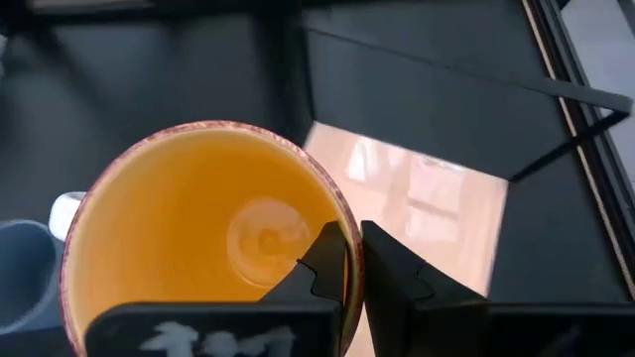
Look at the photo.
distance from the spot at pixel (x=345, y=244) to the spot at pixel (x=577, y=285) (m)? No need to be exact. 0.34
What's the camera depth reading for the spot at pixel (x=193, y=182) (m)? No need to be exact. 0.12
Straight-line distance, the spot at pixel (x=385, y=153) to the spot at pixel (x=498, y=290) (m)? No need to be exact. 0.17
Can you tell if the spot at pixel (x=477, y=216) is closer to the camera than the spot at pixel (x=345, y=244)? no
